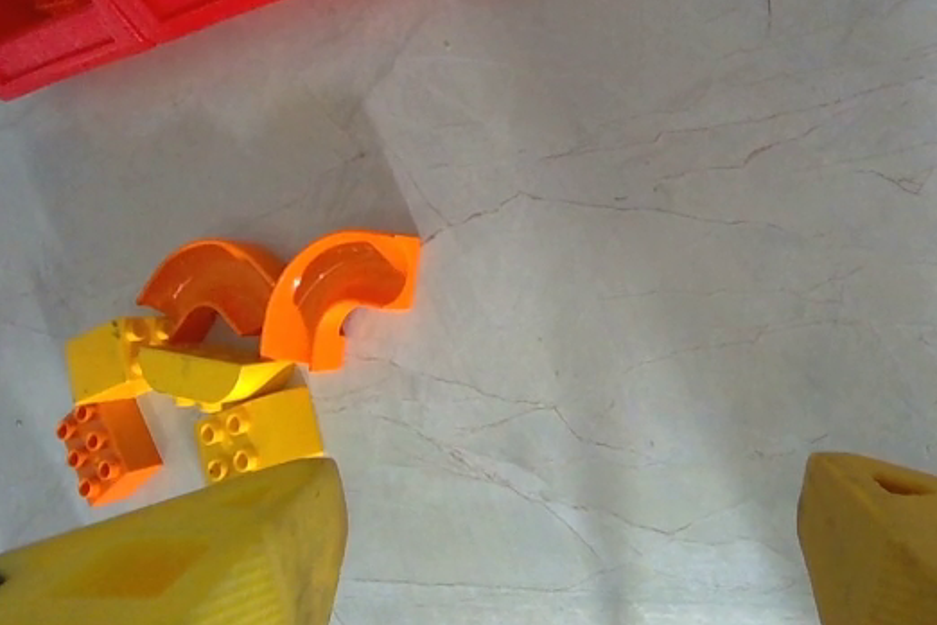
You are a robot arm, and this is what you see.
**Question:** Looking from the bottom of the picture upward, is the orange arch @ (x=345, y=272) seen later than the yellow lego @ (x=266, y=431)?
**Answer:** yes

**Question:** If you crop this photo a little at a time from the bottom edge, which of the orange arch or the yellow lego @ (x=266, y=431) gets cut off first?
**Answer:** the yellow lego

